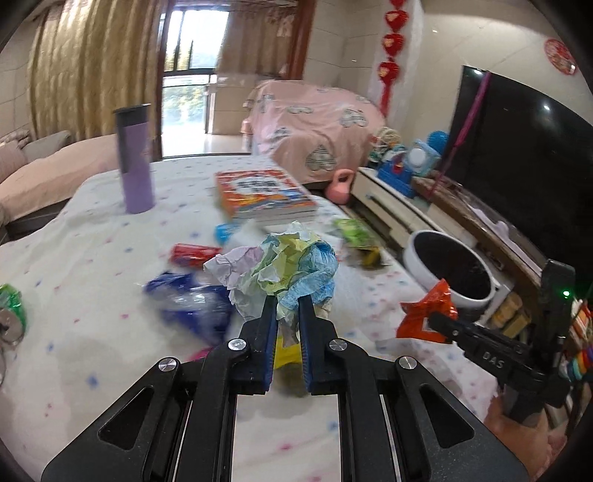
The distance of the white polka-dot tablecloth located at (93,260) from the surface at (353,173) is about 5.2 ft.
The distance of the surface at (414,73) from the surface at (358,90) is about 2.3 ft.
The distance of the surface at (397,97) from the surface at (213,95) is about 8.8 ft.
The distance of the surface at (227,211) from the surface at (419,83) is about 5.7 ft.
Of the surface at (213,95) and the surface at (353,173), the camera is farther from the surface at (213,95).
